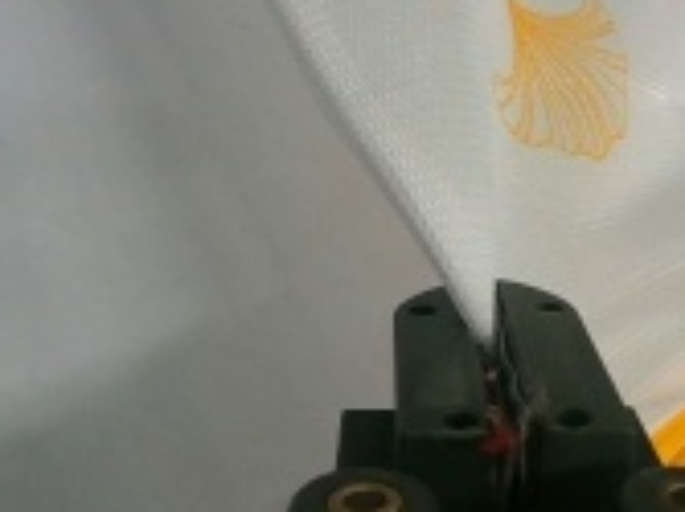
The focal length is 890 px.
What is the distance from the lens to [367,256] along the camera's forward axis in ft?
0.573

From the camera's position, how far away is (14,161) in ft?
0.451

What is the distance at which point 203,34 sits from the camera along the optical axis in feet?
0.567

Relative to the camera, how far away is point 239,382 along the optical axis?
144 millimetres

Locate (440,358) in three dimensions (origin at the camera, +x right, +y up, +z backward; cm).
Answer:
(1.1, -1.1, -9.8)

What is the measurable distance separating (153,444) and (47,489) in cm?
1.7

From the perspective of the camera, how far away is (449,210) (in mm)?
116

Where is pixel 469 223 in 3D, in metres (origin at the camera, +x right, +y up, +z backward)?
(0.017, 0.004, -0.118)

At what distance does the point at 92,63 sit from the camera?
0.154 m

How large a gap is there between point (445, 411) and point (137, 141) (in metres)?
0.087

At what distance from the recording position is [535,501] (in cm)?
7.9

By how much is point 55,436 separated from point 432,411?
6.1 cm

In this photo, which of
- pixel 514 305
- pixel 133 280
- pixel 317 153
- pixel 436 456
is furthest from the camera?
pixel 317 153

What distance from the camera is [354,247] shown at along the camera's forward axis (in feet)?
0.569

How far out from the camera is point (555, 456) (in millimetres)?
78

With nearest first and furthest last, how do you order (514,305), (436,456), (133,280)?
(436,456) → (514,305) → (133,280)

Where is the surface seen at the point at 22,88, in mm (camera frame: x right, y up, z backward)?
(-49, 26, -144)

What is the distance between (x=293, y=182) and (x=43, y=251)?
5.2 cm

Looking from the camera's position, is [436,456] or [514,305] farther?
[514,305]

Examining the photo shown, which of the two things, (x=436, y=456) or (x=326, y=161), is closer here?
(x=436, y=456)

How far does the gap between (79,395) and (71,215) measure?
0.029 m

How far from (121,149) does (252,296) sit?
0.106 feet
